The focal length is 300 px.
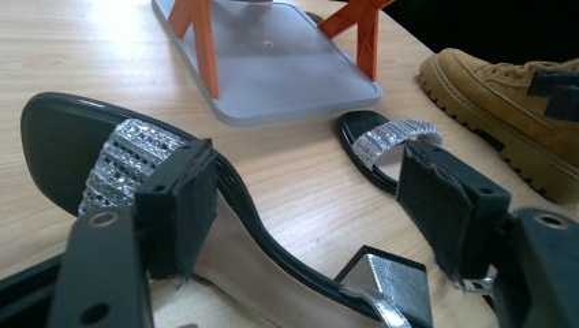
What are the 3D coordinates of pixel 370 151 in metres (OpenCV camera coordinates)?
(0.079, -0.013, 0.286)

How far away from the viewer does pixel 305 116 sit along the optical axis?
33.4cm

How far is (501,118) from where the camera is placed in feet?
1.315

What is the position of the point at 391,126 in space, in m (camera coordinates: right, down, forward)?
(0.103, -0.038, 0.298)

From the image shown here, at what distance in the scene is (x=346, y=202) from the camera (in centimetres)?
27.0

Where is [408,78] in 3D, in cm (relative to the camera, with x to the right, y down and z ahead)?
(19.8, -14.2, 48.9)

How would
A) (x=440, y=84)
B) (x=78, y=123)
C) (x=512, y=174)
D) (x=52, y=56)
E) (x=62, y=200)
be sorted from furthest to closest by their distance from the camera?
(x=440, y=84)
(x=512, y=174)
(x=52, y=56)
(x=62, y=200)
(x=78, y=123)

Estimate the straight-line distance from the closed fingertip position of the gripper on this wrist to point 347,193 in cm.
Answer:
17.4

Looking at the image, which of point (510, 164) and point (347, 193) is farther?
point (510, 164)

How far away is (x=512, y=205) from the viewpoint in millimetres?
351

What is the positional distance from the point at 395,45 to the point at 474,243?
0.574 m

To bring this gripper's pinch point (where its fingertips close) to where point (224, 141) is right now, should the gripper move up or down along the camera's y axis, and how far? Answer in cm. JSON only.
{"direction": "up", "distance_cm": 2.3}

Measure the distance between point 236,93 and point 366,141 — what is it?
0.141 m

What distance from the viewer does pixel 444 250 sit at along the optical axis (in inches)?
3.20

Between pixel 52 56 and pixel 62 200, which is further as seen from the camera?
pixel 52 56

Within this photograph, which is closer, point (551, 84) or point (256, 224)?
point (256, 224)

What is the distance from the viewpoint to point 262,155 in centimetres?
27.6

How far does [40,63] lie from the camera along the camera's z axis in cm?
26.3

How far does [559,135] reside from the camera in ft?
1.168

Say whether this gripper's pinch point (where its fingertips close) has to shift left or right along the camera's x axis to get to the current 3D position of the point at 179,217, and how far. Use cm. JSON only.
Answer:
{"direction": "left", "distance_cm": 3.7}

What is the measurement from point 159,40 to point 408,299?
355 mm

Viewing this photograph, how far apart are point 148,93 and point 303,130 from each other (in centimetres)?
15.8

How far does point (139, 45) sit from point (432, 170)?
1.118ft

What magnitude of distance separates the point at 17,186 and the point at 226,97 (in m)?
0.175

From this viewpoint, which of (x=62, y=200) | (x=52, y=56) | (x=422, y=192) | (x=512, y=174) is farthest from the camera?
(x=512, y=174)

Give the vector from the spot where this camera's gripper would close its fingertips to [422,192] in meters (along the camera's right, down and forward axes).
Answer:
(0.031, 0.007, -0.021)

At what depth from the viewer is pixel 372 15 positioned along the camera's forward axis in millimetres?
390
